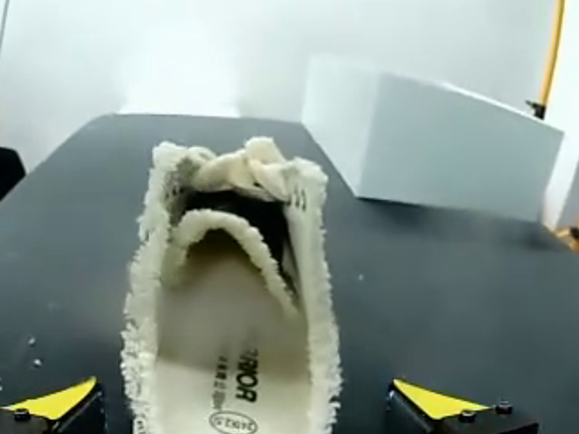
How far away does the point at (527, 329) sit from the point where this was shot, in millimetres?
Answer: 250 mm
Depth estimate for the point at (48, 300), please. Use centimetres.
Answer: 19.8 cm
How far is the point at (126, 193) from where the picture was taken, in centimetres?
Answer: 35.0 cm
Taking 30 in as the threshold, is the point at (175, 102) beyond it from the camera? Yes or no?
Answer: yes
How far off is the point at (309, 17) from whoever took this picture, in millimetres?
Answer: 1337 mm
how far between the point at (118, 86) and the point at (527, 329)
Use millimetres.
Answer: 1494 mm
